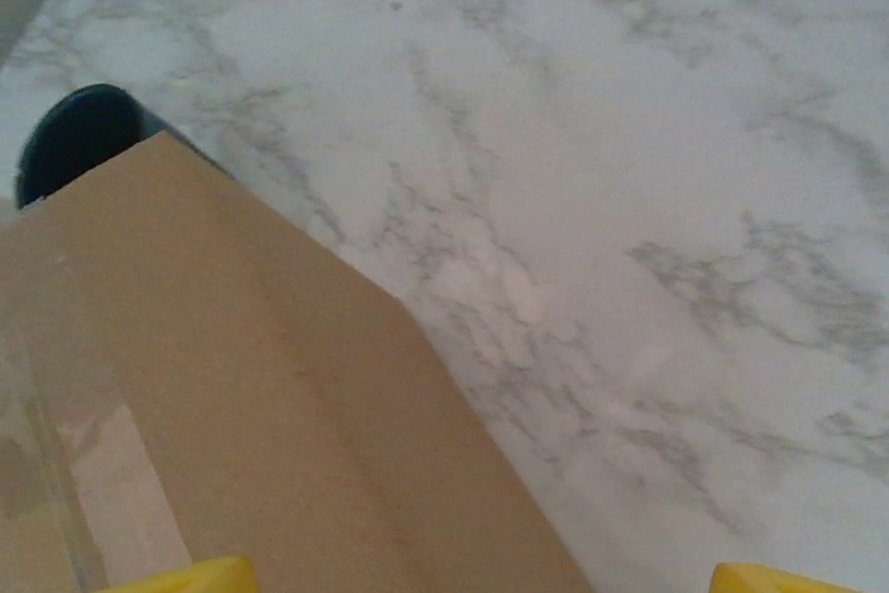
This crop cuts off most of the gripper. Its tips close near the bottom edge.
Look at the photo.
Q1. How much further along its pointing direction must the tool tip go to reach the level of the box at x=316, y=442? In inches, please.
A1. 2

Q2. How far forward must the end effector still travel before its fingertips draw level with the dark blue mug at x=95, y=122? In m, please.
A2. 0.29

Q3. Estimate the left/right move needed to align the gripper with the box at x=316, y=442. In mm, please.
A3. left 41

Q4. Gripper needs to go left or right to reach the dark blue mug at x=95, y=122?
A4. left

